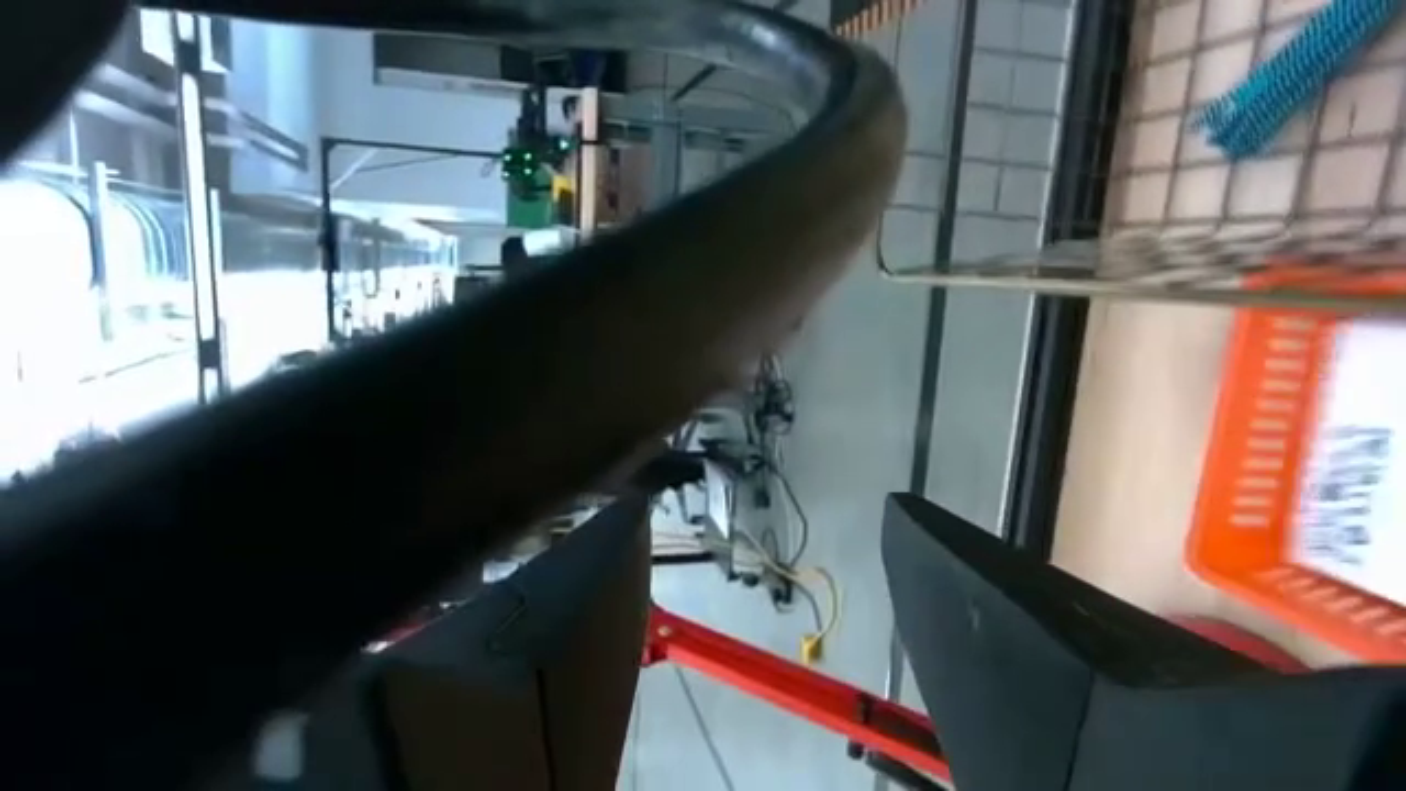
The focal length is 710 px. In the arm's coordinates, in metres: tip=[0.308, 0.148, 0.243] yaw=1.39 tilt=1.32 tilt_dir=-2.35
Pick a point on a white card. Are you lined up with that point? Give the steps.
White card: at (1343, 475)
Spot straight below the gripper: right of the image
Error right in the image ~ -0.066 m
Error up in the image ~ 0.023 m
Image right, in the arm's axes = (cos(yaw), sin(yaw)) = (cos(1.39), sin(1.39)) = (0.180, 0.984)
Image up, in the arm's axes = (-sin(yaw), cos(yaw)) = (-0.984, 0.180)
Move = error right * image right + error up * image up = -0.066 * (0.180, 0.984) + 0.023 * (-0.984, 0.180) = (-0.035, -0.061) m
New position = tip + move = (0.308, 0.148) + (-0.035, -0.061) = (0.273, 0.087) m
Distance to move = sqrt((-0.035)**2 + (-0.061)**2) = 0.070 m
Lined up (within 0.02 m)? 0.070 >= 0.02, so no
